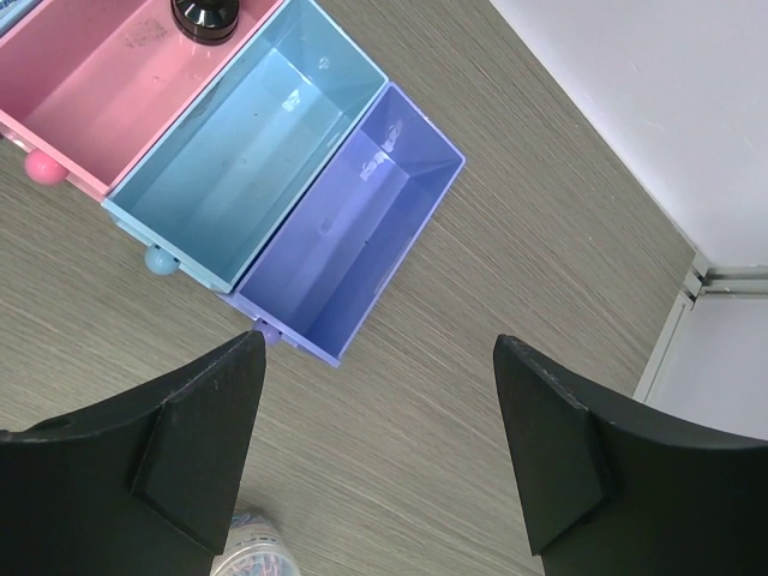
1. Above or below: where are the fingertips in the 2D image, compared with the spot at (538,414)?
above
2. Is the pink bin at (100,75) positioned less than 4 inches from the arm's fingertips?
no
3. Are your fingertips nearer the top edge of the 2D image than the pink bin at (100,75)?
no
